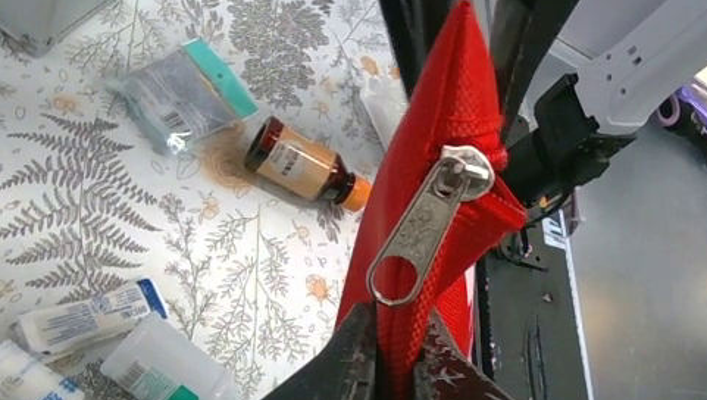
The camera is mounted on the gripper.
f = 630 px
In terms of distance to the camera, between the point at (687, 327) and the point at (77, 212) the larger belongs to the point at (687, 327).
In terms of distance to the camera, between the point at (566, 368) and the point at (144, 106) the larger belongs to the point at (566, 368).
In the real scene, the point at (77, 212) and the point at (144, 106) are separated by ninety-five millimetres, point to point.
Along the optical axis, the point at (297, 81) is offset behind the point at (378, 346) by four hundred seventy-nine millimetres.
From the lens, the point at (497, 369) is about five hundred fifty millimetres away.
